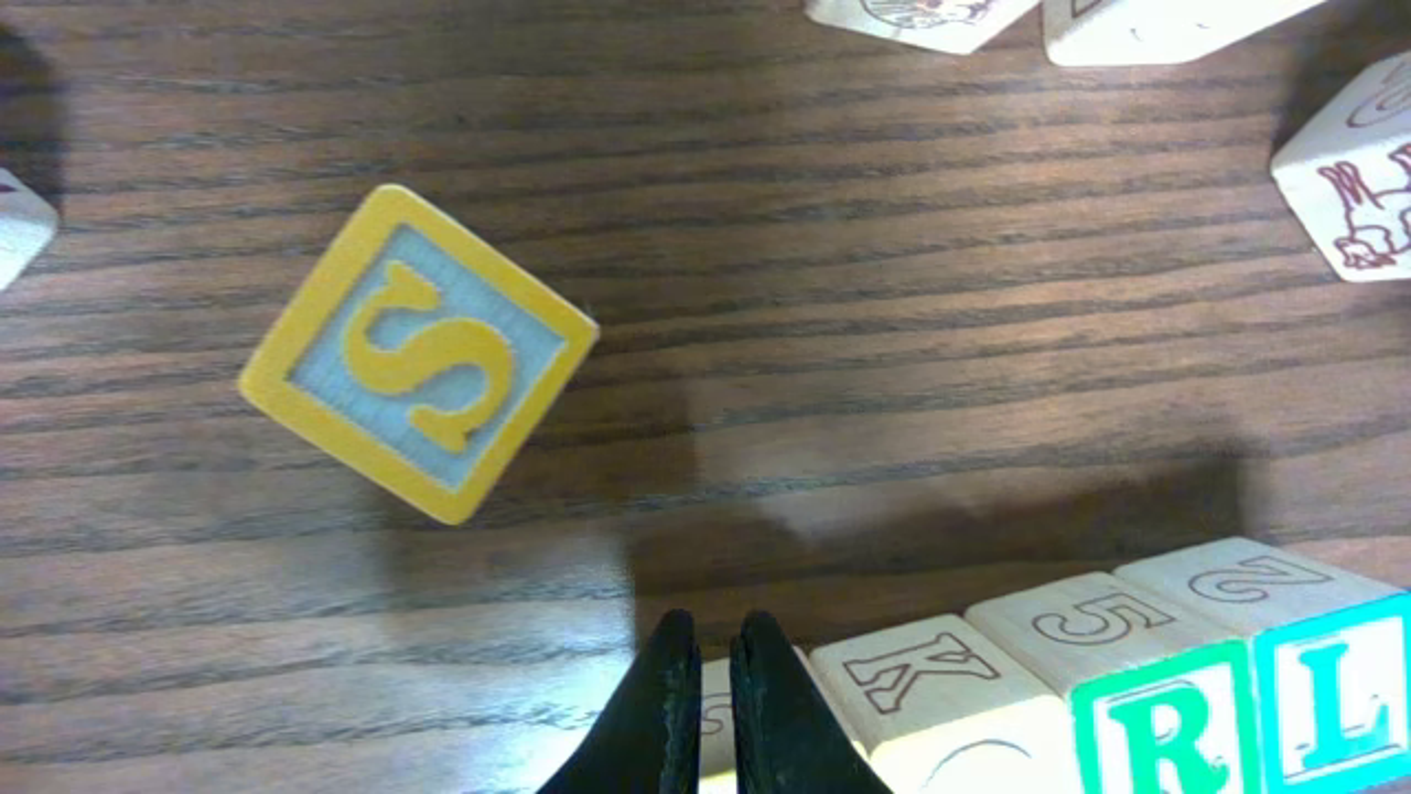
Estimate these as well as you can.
The yellow cube seen at (424, 349) sits 8 centimetres from the camera.
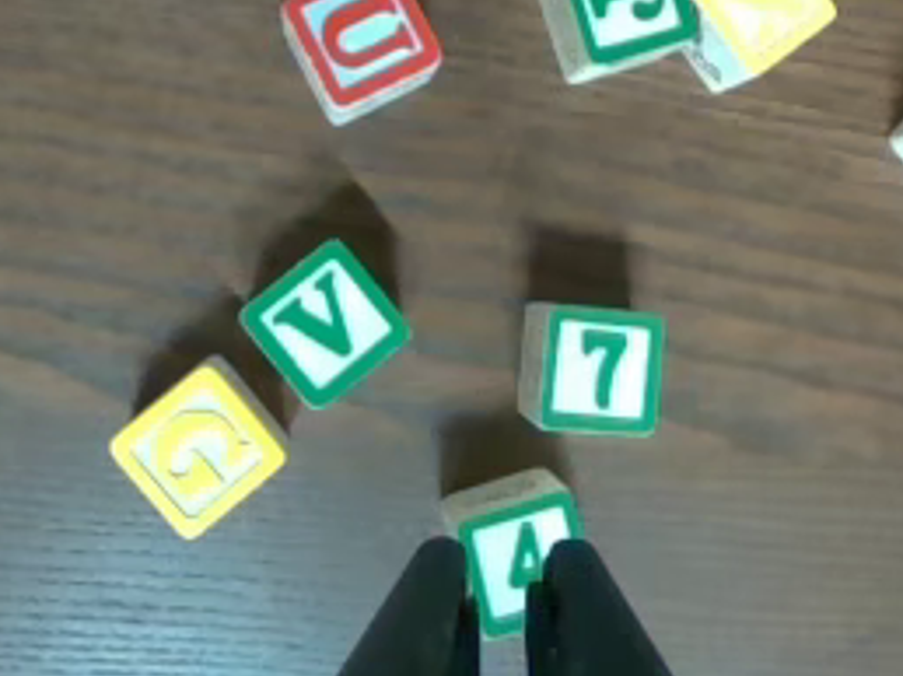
The green cube seen at (327, 323) sits 27 centimetres from the camera.
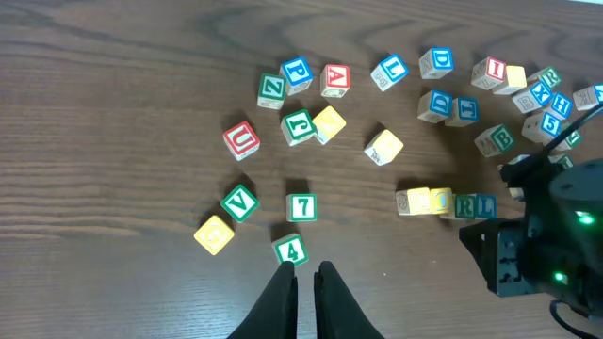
The yellow cube seen at (214, 234) sits 32 centimetres from the camera.
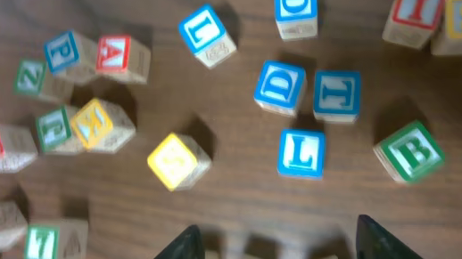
The yellow cube seen at (171, 160) sits 21 centimetres from the camera.
